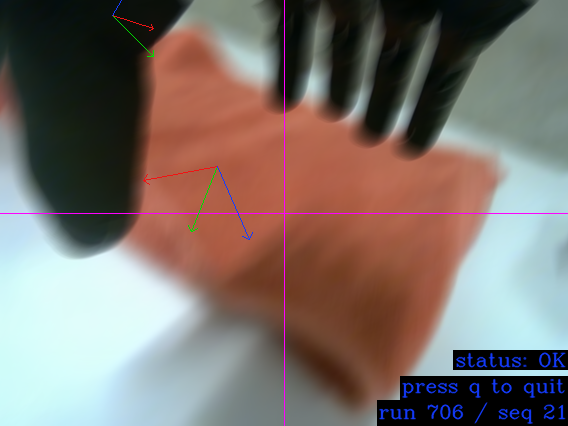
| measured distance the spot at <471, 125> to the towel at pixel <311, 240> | 52.6 centimeters. |
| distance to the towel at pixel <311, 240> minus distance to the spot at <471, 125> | -37.1 centimeters. |
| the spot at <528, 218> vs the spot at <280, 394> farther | The spot at <528, 218>. |
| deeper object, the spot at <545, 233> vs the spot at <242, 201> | The spot at <545, 233>. |
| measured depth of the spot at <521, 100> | 58.4 centimeters. |
